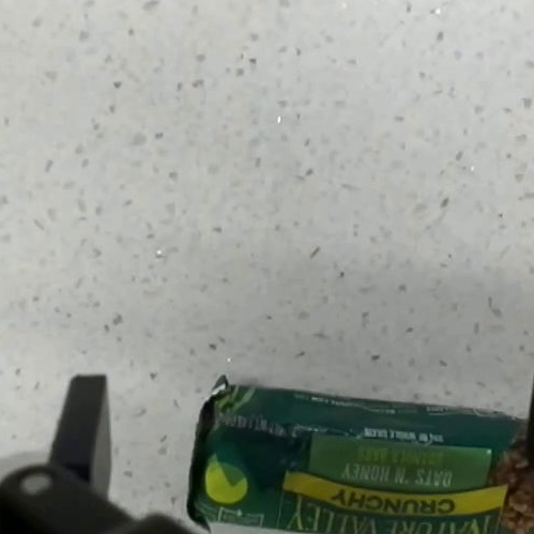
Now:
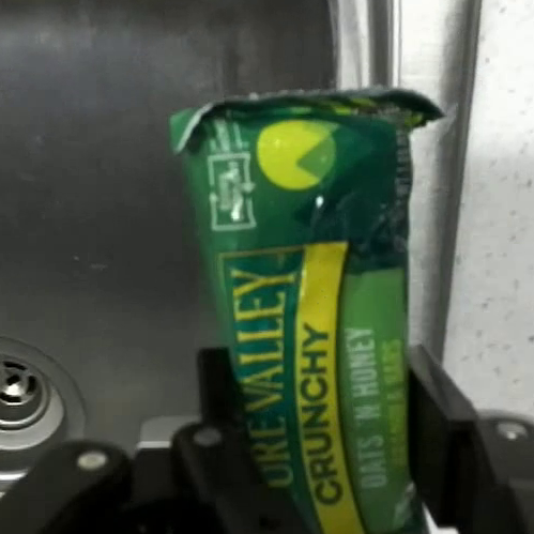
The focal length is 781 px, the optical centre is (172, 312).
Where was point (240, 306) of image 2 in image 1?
moved
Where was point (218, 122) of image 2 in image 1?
moved
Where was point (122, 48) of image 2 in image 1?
out of view
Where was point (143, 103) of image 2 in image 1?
out of view
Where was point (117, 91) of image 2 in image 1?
out of view
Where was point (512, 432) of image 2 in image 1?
on the gripper
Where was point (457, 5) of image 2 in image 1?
out of view
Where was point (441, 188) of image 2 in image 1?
out of view
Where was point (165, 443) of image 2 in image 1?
on the gripper
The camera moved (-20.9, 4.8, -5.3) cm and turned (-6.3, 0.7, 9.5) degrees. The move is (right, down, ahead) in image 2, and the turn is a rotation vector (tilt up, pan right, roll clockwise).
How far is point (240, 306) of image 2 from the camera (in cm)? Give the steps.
In image 1: it moved, so can't triangulate
Depth by eye ~ 14.4 cm
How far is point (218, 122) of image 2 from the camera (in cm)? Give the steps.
In image 1: it moved, so can't triangulate
Depth by eye ~ 14.0 cm
